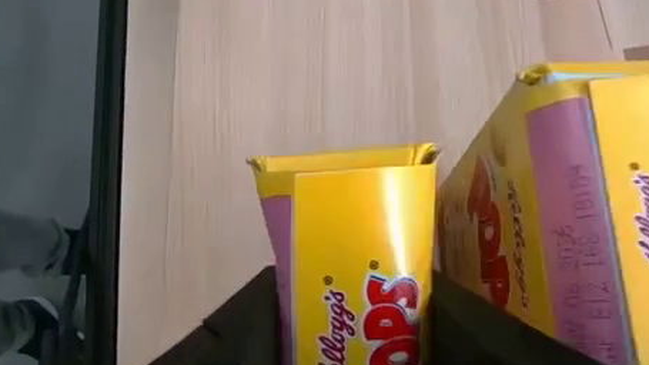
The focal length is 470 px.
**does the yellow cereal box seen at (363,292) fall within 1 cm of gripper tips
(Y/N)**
N

